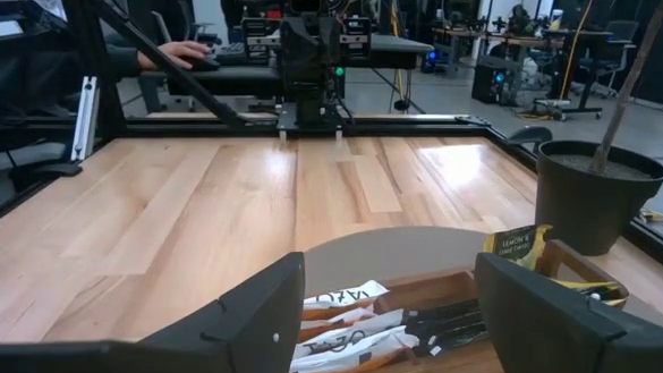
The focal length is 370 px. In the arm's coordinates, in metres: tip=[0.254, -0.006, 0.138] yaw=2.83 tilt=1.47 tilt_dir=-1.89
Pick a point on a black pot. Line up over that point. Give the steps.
Black pot: pixel (591, 203)
Going straight down, the gripper lands: below the picture
Gap right in the picture ~ 0.223 m
Gap up in the picture ~ 0.235 m
Picture right, in the arm's axes = (cos(yaw), sin(yaw)) = (cos(2.83), sin(2.83)) = (-0.952, 0.307)
Picture up, in the arm's axes = (-sin(yaw), cos(yaw)) = (-0.307, -0.952)
Move = gap right * picture right + gap up * picture up = 0.223 * (-0.952, 0.307) + 0.235 * (-0.307, -0.952) = (-0.284, -0.155) m
New position = tip + move = (0.254, -0.006) + (-0.284, -0.155) = (-0.030, -0.161) m
Distance to move = sqrt((-0.284)**2 + (-0.155)**2) = 0.324 m
Lined up already (within 0.02 m)? 0.324 >= 0.02, so no
